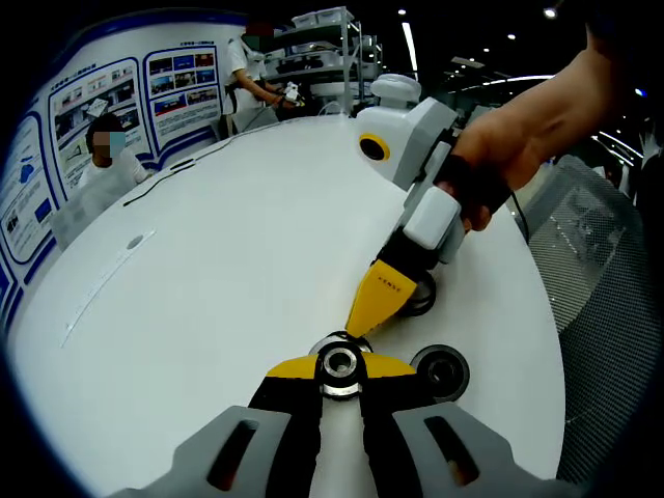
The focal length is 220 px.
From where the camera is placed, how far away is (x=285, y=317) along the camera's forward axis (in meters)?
0.166

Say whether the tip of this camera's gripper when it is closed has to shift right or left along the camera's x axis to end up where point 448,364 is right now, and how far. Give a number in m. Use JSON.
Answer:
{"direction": "right", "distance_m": 0.065}

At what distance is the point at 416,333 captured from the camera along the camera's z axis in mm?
150

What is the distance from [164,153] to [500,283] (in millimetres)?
2407

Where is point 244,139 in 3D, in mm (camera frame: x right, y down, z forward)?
(-419, -523, 841)

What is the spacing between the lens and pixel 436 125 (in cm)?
11.9

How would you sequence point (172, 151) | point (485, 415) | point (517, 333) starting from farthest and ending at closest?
1. point (172, 151)
2. point (517, 333)
3. point (485, 415)

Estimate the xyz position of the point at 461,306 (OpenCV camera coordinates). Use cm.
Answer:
(10.6, 4.5, 16.3)

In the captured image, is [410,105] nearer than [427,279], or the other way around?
[410,105]

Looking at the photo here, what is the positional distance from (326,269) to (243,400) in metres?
0.135

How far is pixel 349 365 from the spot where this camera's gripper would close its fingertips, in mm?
17

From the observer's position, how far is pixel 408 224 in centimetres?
11.1

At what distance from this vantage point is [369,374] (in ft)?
0.274

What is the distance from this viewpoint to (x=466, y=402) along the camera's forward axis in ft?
0.338

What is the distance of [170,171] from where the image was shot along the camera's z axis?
0.593 meters

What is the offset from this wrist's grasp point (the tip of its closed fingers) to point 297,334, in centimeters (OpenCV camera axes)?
(-3.3, 0.1, 3.9)

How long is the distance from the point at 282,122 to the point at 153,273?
1.285 metres

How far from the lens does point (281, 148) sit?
58.4 centimetres

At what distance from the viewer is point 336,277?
19.7cm

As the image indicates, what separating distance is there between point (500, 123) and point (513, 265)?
163 millimetres

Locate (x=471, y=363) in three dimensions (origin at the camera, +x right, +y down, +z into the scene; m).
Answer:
(0.099, 0.080, 0.124)

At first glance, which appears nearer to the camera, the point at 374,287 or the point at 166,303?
the point at 374,287

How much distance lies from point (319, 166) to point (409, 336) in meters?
0.380

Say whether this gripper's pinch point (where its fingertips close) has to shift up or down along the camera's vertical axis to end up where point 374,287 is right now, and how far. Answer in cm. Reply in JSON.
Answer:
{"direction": "up", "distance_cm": 4.0}

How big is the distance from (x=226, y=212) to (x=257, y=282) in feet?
0.565

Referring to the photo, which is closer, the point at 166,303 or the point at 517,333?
the point at 517,333

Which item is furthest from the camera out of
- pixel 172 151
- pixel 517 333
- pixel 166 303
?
pixel 172 151
